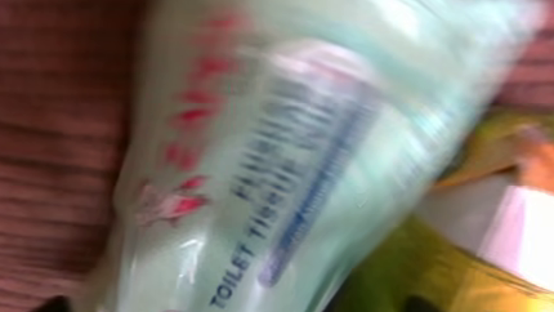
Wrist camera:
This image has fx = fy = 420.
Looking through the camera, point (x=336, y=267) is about 0.10 metres away.
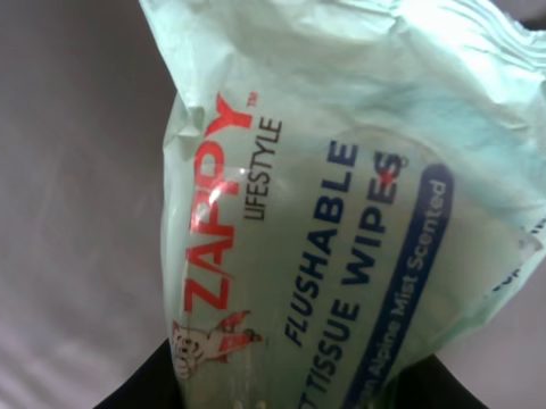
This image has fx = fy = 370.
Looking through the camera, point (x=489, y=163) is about 0.08 metres away.
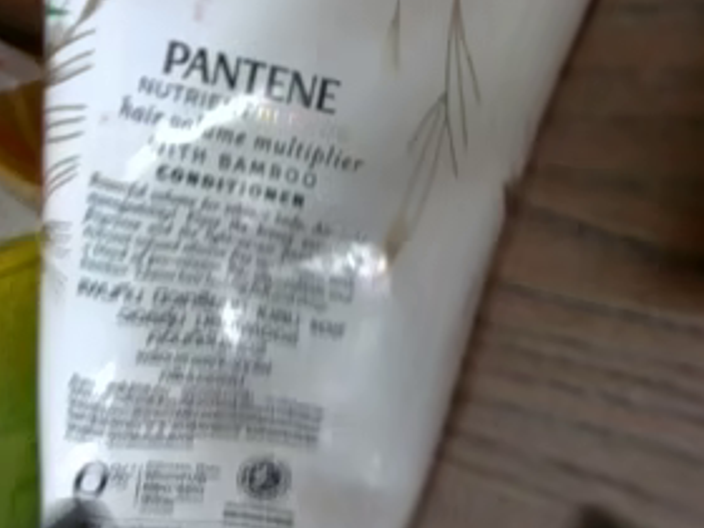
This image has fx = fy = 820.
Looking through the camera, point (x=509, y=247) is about 0.12 metres away.
